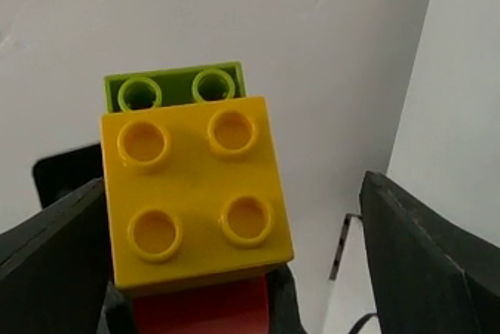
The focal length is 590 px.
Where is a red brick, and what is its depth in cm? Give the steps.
Location: (205, 318)
Opposite edges: (136, 331), (268, 308)
Apparent span = sqrt((268 - 136)^2 + (331 - 308)^2) = 134 px
Real span ≈ 3.1 cm
Distance from the camera = focal length * real span / apparent span = 590 * 3.1 / 134 = 13.6 cm
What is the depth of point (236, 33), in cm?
66.2
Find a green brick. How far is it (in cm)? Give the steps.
Location: (175, 89)
Opposite edges: (106, 94), (243, 79)
Apparent span = sqrt((243 - 106)^2 + (94 - 79)^2) = 138 px
Real span ≈ 3.0 cm
Distance from the camera = focal length * real span / apparent span = 590 * 3.0 / 138 = 12.8 cm
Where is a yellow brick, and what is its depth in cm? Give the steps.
Location: (199, 190)
Opposite edges: (109, 206), (280, 183)
Apparent span = sqrt((280 - 109)^2 + (206 - 183)^2) = 173 px
Real span ≈ 3.1 cm
Distance from the camera = focal length * real span / apparent span = 590 * 3.1 / 173 = 10.6 cm
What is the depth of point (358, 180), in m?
0.722
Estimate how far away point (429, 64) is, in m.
0.590
